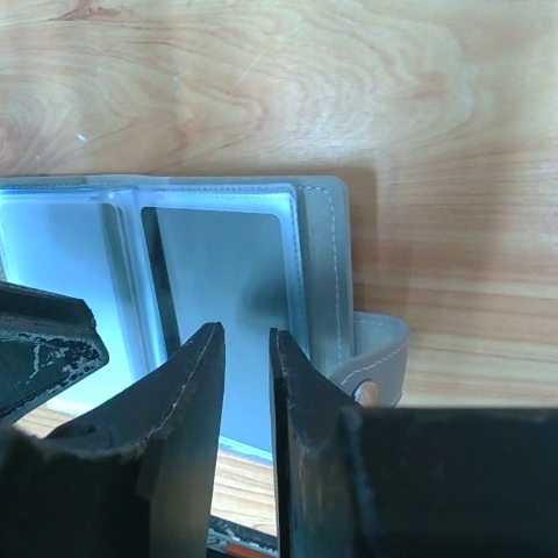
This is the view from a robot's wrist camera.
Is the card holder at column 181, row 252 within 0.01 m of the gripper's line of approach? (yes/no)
no
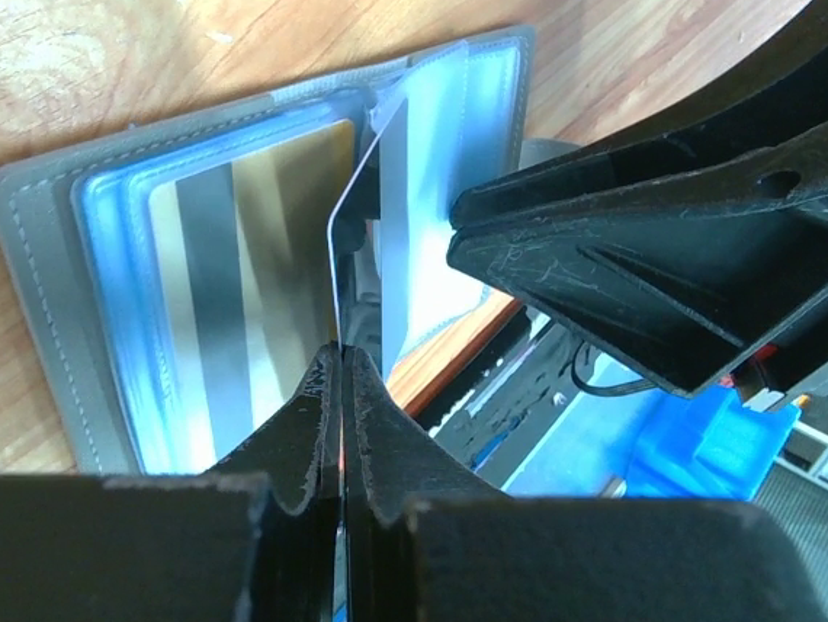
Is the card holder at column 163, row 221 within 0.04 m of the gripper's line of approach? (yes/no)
no
